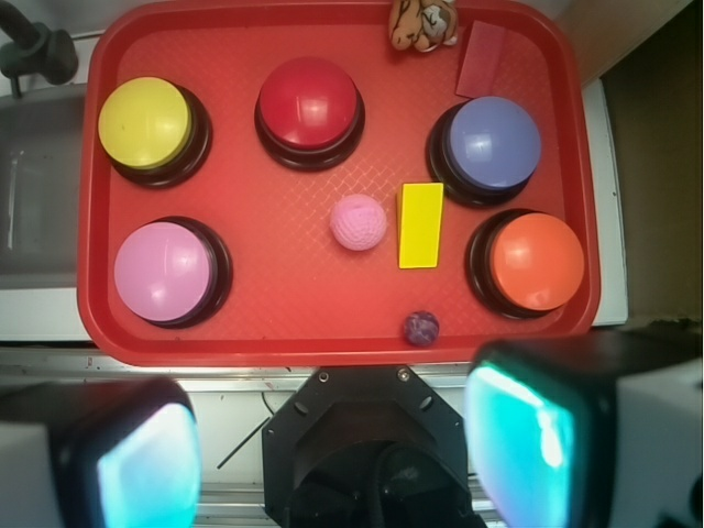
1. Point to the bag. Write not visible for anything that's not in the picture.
not visible
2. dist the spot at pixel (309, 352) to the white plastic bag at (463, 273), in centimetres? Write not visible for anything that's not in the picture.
not visible
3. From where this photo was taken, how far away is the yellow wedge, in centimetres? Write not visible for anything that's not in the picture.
26.8
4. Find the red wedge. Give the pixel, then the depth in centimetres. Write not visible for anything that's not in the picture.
(481, 58), 29.1 cm
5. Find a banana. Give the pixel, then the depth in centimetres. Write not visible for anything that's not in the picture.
not visible
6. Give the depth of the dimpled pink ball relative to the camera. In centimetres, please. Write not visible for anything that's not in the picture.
25.0
